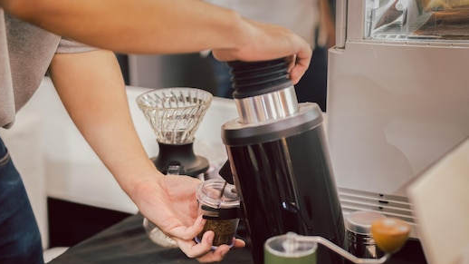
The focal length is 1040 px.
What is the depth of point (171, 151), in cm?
182.0
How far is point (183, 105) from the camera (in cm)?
187.6
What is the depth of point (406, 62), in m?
1.555
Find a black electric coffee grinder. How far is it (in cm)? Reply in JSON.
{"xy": [282, 186], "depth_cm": 133.0}
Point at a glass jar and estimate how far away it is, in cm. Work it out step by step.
Pixel: (219, 210)
Edges: (215, 179), (224, 243)
Apparent span = sqrt((224 - 215)^2 + (243 - 179)^2) = 65 px
True span ≈ 9.1 cm
Depth = focal length * true span / apparent span = 1040 * 9.1 / 65 = 145.6 cm
